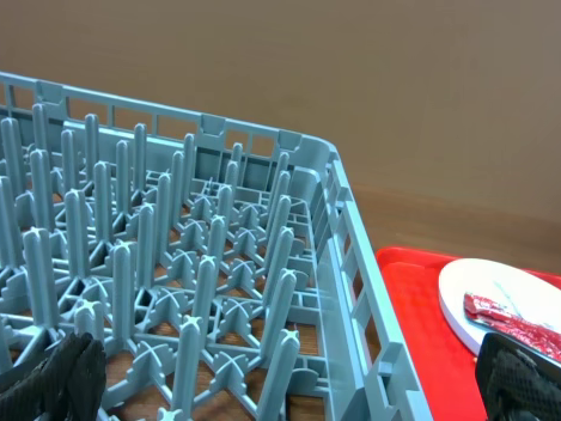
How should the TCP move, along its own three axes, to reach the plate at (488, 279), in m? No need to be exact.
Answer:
Move the gripper 0.23 m right, 0.19 m down and 0.30 m forward.
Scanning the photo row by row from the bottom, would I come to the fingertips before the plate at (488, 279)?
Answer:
Yes.
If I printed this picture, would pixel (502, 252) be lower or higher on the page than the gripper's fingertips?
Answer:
Pixel (502, 252) is higher in the picture.
